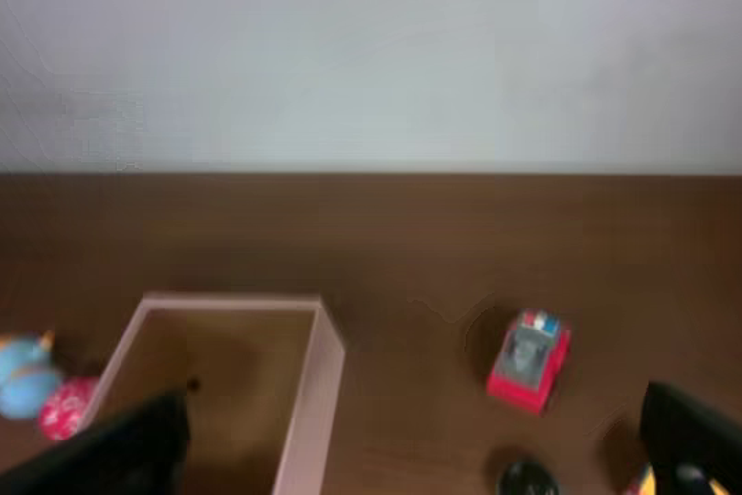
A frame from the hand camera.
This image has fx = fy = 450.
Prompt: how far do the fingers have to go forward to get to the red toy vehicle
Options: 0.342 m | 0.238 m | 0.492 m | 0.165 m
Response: 0.238 m

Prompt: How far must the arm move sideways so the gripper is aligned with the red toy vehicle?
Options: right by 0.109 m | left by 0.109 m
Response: right by 0.109 m

